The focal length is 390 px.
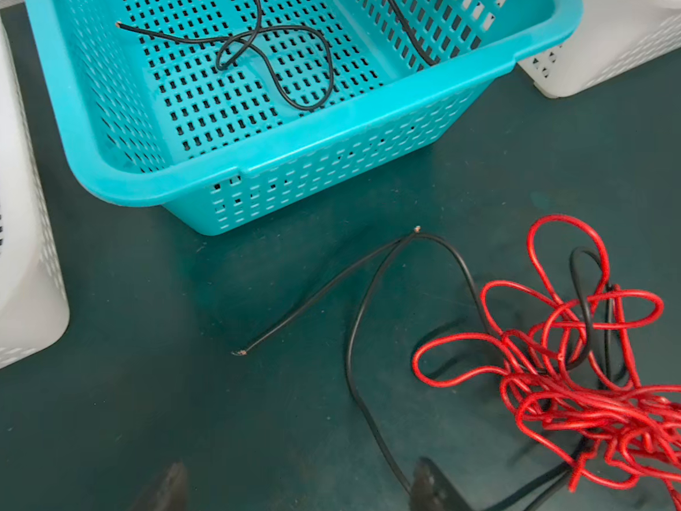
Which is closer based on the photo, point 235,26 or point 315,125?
point 315,125

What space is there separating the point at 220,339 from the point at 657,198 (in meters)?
0.312

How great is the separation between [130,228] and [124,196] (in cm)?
12.6

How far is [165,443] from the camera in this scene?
20.1 cm

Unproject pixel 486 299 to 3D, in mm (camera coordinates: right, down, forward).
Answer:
(89, 26, 256)

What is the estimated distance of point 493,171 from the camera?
0.299 metres

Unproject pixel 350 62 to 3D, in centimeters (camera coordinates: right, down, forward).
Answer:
(0.6, -15.1, 33.2)

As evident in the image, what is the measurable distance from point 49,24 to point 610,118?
1.247 feet

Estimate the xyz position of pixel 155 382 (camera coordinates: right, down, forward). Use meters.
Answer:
(-0.108, 0.069, 0.213)

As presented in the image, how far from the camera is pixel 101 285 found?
23.3 cm

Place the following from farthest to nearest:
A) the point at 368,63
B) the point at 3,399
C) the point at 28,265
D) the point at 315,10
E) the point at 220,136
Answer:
the point at 315,10
the point at 368,63
the point at 220,136
the point at 3,399
the point at 28,265

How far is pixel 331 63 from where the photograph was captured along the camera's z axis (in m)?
0.324

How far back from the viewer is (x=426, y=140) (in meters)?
0.282

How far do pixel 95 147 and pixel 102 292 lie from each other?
116 millimetres

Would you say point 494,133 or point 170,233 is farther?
point 494,133

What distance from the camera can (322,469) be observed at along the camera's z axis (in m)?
0.205

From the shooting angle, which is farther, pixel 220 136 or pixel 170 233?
pixel 220 136

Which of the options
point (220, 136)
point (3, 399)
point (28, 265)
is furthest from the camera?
point (220, 136)

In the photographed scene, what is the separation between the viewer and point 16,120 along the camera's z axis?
14.9cm

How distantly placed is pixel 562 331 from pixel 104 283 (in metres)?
0.285

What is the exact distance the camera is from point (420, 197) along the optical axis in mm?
284

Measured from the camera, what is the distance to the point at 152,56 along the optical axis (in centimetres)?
31.6

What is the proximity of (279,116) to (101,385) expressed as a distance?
0.702 ft
